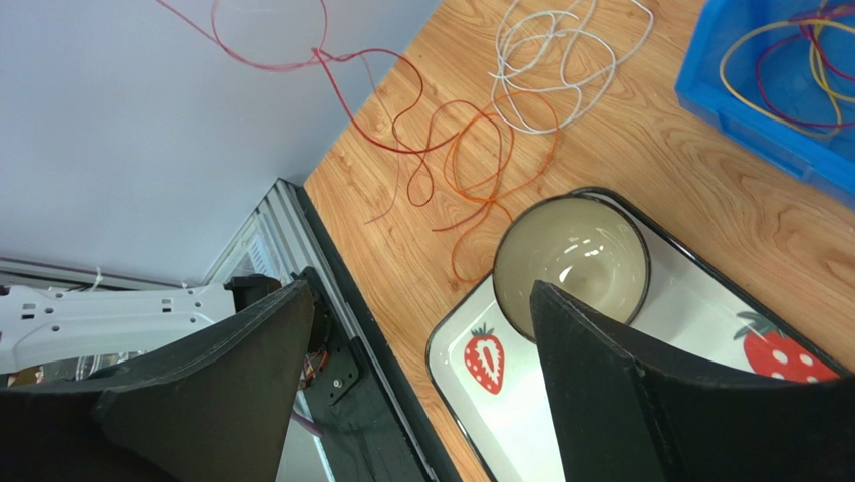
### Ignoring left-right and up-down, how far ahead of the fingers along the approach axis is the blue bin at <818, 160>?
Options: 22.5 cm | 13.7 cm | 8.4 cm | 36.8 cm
13.7 cm

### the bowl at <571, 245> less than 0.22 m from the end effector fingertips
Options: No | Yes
No

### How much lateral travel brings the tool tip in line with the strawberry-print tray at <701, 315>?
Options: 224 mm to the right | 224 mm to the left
224 mm to the right

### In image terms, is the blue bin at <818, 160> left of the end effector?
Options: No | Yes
No

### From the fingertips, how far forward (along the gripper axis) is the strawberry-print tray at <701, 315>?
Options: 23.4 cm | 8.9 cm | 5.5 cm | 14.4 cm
8.9 cm

